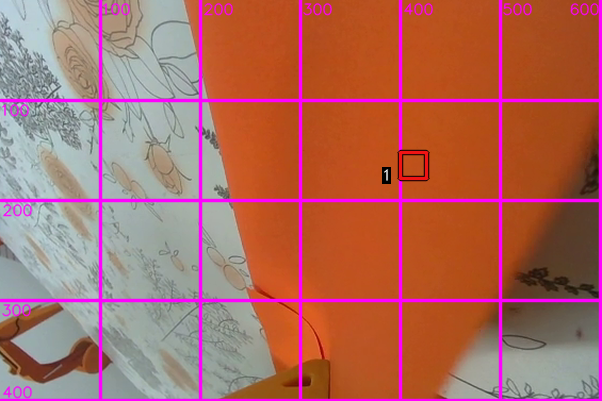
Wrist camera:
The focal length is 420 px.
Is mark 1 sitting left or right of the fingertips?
Right.
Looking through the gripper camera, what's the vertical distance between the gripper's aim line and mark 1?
Up by 5.0 centimetres.
